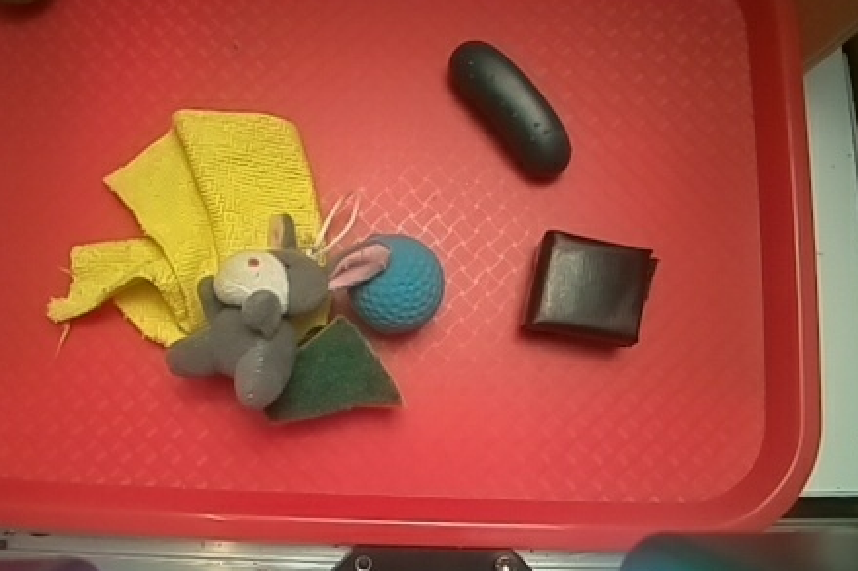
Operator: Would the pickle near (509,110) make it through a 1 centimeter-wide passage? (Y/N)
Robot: N
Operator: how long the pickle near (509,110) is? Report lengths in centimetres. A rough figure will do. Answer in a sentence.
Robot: The estimate for the length of the pickle near (509,110) is 7 centimeters.
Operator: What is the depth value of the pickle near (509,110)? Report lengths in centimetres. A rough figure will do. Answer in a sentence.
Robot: The range from the camera to the pickle near (509,110) is 28 centimeters.
